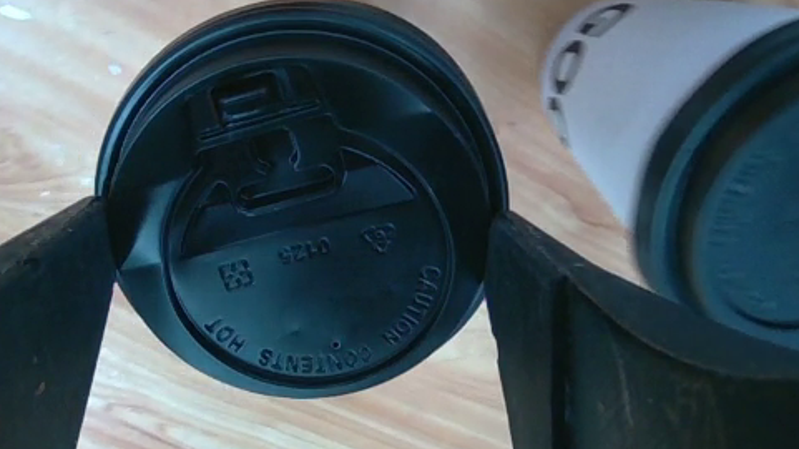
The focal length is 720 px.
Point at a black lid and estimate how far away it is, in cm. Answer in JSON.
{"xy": [301, 172], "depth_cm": 13.5}
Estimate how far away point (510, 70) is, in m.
0.269
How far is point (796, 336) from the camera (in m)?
0.174
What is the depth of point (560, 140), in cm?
25.9
